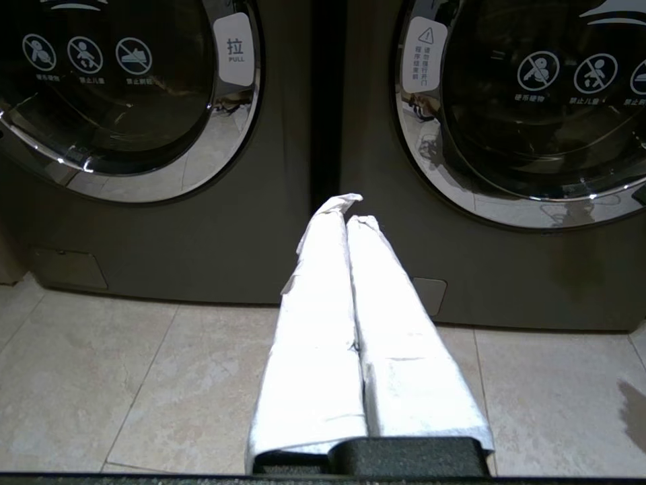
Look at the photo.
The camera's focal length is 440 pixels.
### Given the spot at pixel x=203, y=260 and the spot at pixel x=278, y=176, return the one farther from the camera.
spot at pixel x=203, y=260

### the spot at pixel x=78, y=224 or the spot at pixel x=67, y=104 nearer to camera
spot at pixel x=67, y=104

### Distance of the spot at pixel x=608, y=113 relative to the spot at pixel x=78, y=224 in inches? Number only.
37

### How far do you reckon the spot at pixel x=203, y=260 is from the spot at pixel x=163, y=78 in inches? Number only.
15

